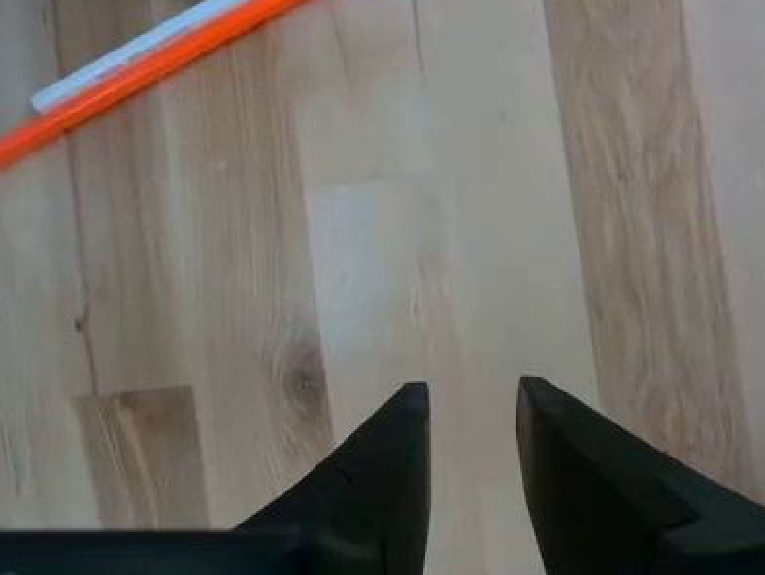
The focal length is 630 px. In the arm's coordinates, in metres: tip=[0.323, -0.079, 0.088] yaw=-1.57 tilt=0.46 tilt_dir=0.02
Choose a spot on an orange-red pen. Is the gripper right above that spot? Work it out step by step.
Orange-red pen: at (173, 63)
Spot straight below the gripper: (447, 387)
Offset right in the picture: about -0.090 m
Offset up in the picture: about 0.108 m
Picture right, in the arm's axes = (cos(yaw), sin(yaw)) = (cos(-1.57), sin(-1.57)) = (0.001, -1.000)
Picture up, in the arm's axes = (-sin(yaw), cos(yaw)) = (1.000, 0.001)
Move = offset right * picture right + offset up * picture up = -0.090 * (0.001, -1.000) + 0.108 * (1.000, 0.001) = (0.108, 0.090) m
Goal = tip + move = (0.323, -0.079) + (0.108, 0.090) = (0.431, 0.011) m
Distance to move = sqrt(0.108^2 + 0.090^2) = 0.141 m
Lined up (within 0.02 m)? 0.141 >= 0.02, so no
